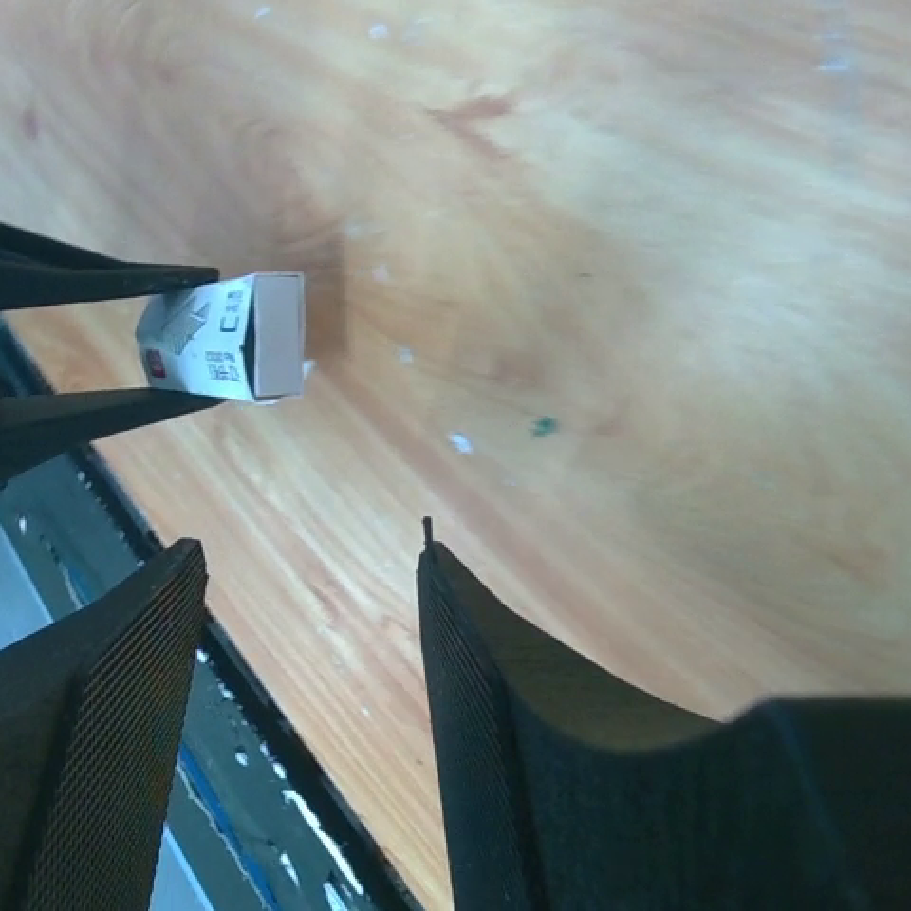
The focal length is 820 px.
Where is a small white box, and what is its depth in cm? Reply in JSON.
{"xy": [217, 331], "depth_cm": 20.1}
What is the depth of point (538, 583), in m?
0.181
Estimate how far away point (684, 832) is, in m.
0.040
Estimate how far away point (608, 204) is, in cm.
15.0
